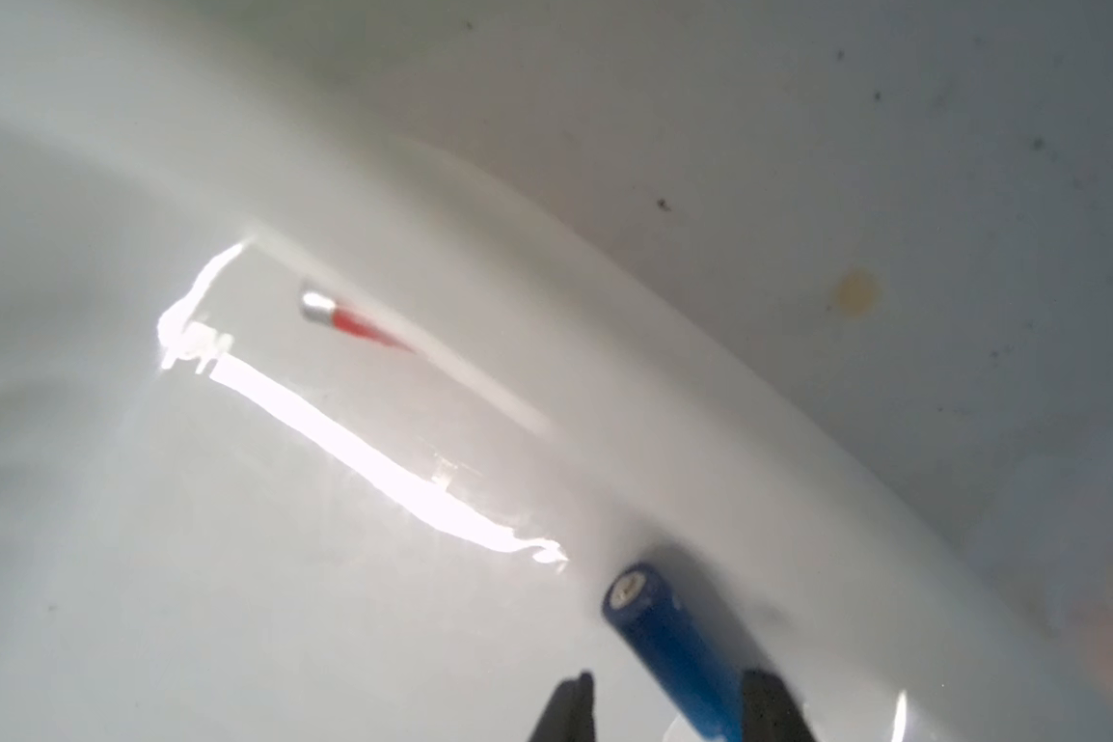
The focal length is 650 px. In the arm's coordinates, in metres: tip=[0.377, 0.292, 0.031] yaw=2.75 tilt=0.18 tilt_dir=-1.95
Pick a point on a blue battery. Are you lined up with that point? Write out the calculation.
Blue battery: at (646, 615)
Spot straight below the gripper: (651, 655)
Offset right in the image ≈ -0.001 m
Offset up in the image ≈ 0.007 m
Image right, in the arm's axes = (cos(yaw), sin(yaw)) = (cos(2.75), sin(2.75)) = (-0.924, 0.382)
Image up, in the arm's axes = (-sin(yaw), cos(yaw)) = (-0.382, -0.924)
Move = offset right × image right + offset up × image up = -0.001 × (-0.924, 0.382) + 0.007 × (-0.382, -0.924) = (-0.002, -0.007) m
Goal = tip + move = (0.377, 0.292) + (-0.002, -0.007) = (0.375, 0.285) m
Length of the move = √((-0.002)² + (-0.007)²) = 0.007 m
Lined up (within 0.02 m)? 0.007 < 0.02, so yes
